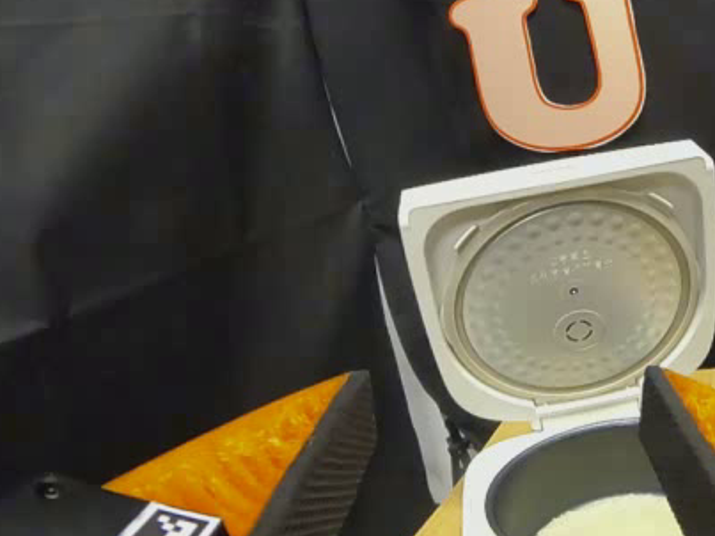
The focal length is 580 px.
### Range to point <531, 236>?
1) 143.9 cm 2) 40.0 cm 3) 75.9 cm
2) 40.0 cm

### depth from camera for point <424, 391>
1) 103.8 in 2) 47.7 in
2) 47.7 in

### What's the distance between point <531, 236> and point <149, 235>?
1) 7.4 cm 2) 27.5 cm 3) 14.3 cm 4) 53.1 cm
4) 53.1 cm

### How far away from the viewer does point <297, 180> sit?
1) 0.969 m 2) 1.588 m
1) 0.969 m

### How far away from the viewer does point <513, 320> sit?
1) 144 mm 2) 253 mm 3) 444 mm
3) 444 mm

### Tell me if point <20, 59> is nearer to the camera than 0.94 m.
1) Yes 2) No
1) Yes

